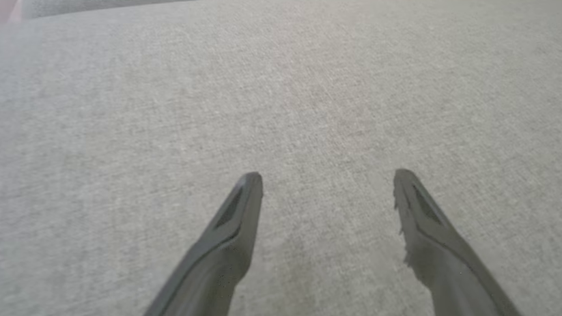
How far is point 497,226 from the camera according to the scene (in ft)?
0.380

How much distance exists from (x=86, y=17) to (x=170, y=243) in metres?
0.218

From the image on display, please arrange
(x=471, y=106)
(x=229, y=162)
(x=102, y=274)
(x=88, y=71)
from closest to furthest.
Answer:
(x=102, y=274), (x=229, y=162), (x=471, y=106), (x=88, y=71)

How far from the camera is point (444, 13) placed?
0.822ft

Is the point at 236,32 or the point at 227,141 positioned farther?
the point at 236,32

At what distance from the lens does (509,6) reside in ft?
0.893

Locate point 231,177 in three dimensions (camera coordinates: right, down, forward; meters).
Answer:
(-0.019, 0.007, 0.134)

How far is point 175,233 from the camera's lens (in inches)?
4.65

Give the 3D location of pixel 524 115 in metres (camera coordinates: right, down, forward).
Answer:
(0.127, -0.022, 0.158)

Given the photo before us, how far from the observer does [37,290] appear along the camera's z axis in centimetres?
10.7

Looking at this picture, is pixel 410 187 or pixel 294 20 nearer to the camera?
pixel 410 187

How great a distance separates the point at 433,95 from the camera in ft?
0.552

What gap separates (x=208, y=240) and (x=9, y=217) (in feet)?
0.289

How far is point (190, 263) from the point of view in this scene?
0.075m

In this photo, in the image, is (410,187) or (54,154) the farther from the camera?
(54,154)

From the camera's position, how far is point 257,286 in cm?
10.5

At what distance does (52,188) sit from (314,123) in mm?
105

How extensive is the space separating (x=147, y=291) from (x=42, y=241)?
41 mm

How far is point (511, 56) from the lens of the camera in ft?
0.647

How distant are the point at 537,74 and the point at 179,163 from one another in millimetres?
209

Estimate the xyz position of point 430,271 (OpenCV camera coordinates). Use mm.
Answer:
(35, 26, 74)

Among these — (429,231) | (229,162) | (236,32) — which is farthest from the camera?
(236,32)

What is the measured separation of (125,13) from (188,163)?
179 millimetres
